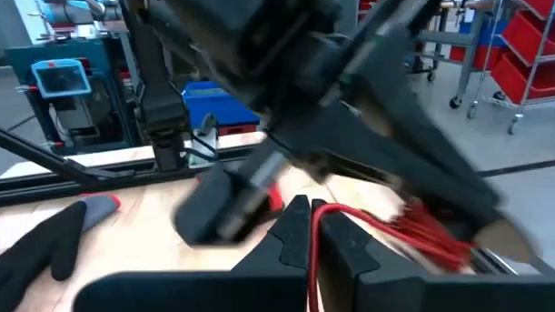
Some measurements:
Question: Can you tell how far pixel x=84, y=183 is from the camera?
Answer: 0.51 m or so.

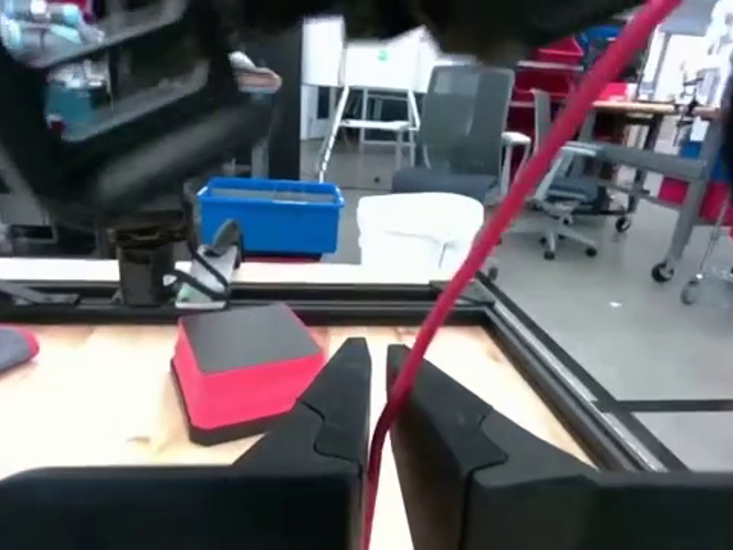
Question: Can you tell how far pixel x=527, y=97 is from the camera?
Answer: 3.74 m or so.

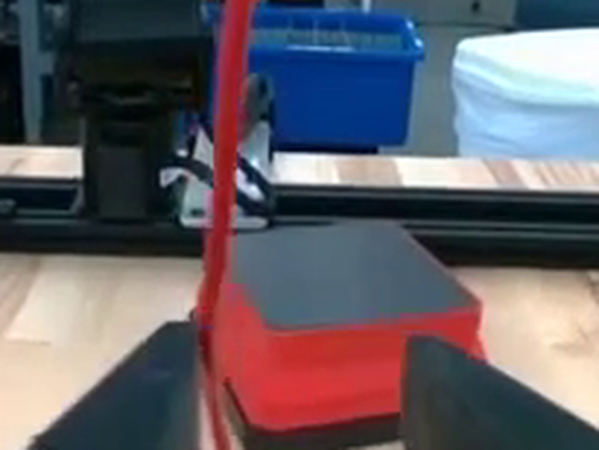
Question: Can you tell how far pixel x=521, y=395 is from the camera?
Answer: 0.09 m or so.

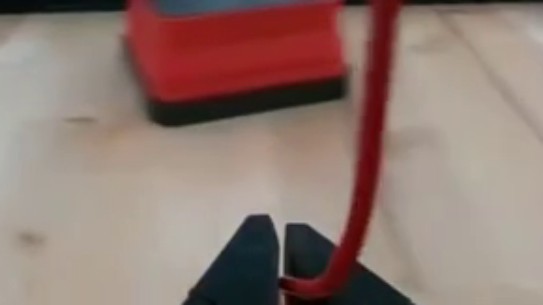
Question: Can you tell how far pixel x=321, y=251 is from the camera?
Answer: 0.09 m or so.

